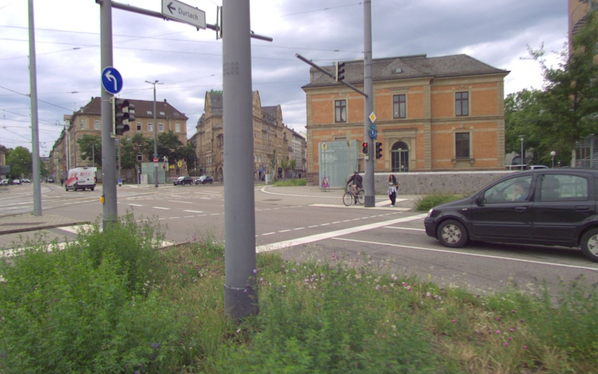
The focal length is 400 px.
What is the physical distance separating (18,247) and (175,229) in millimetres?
3838

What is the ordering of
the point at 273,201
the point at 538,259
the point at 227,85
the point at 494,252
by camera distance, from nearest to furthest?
the point at 227,85, the point at 538,259, the point at 494,252, the point at 273,201

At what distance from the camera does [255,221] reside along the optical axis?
13.6 m

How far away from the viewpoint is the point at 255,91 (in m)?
3.57

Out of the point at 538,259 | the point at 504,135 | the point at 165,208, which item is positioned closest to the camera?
the point at 538,259

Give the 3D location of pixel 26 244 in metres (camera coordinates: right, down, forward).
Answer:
(-6.01, 1.24, 8.46)

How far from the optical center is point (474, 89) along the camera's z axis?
4214 centimetres

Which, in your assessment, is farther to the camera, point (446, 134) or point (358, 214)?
point (446, 134)

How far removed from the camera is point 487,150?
4200 centimetres

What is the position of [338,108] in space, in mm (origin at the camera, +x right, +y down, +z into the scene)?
(4340, -8489, 44931)

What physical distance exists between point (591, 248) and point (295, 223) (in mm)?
7608

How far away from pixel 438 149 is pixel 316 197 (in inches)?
800

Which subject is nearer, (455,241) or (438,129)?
(455,241)

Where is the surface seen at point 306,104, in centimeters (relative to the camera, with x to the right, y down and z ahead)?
(79, -903, 4528)

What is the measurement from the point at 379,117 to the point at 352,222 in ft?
105

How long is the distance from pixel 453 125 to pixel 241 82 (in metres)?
42.7

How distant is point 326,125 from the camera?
4501 centimetres

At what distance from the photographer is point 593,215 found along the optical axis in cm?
676

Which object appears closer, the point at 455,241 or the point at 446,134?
the point at 455,241

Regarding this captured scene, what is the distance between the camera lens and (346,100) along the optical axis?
146 feet

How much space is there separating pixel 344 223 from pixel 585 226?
6771mm

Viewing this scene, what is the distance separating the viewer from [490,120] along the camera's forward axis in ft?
137

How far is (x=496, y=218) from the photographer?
7.60 metres
